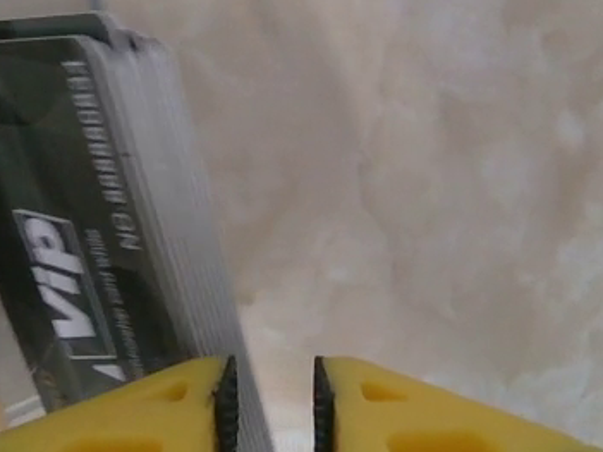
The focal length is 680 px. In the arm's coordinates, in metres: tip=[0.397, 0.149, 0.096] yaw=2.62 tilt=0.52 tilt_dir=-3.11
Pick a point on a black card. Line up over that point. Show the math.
Black card: at (50, 213)
Going straight down, the gripper lands at: (255, 364)
Gap right in the picture: about -0.025 m
Gap up in the picture: about 0.021 m
Picture right, in the arm's axes = (cos(yaw), sin(yaw)) = (cos(2.62), sin(2.62)) = (-0.867, 0.498)
Picture up, in the arm's axes = (-sin(yaw), cos(yaw)) = (-0.498, -0.867)
Move = gap right * picture right + gap up * picture up = -0.025 * (-0.867, 0.498) + 0.021 * (-0.498, -0.867) = (0.011, -0.031) m
Goal = tip + move = (0.397, 0.149) + (0.011, -0.031) = (0.408, 0.118) m
Length of the move = sqrt(0.011^2 + (-0.031)^2) = 0.033 m
Already lined up (within 0.02 m)? 0.033 >= 0.02, so no
